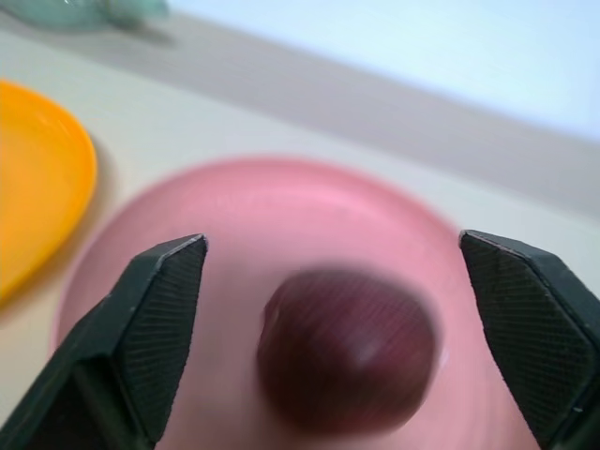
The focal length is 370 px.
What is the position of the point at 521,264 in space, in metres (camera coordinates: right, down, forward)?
(0.046, 0.008, 0.075)

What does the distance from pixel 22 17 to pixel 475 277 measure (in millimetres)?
415

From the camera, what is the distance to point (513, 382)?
0.078 metres

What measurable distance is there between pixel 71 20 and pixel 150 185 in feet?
0.849

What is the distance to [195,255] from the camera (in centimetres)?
9.4

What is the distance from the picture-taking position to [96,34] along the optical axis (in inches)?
14.12

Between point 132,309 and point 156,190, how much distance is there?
5.47 inches

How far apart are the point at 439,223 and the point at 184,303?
17.5cm

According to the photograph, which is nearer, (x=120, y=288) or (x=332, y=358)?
(x=120, y=288)

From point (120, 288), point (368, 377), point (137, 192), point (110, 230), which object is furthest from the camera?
point (137, 192)

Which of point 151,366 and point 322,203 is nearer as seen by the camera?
point 151,366

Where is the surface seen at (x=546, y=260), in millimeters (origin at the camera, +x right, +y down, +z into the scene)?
(51, 7, 74)

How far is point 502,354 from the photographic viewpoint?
0.268 feet

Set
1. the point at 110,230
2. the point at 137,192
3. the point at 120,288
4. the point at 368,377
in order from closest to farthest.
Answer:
the point at 120,288 → the point at 368,377 → the point at 110,230 → the point at 137,192

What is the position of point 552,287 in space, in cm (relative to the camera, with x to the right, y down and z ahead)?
(4.7, 1.2, 6.7)

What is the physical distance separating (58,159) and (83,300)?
0.331 feet

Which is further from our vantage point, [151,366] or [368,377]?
[368,377]

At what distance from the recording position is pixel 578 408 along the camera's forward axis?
0.061 meters

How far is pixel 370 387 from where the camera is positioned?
0.375ft

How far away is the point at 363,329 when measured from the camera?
0.119 m

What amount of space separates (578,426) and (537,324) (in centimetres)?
1.7

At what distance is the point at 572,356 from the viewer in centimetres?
6.1

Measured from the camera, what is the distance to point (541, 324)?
2.70 inches
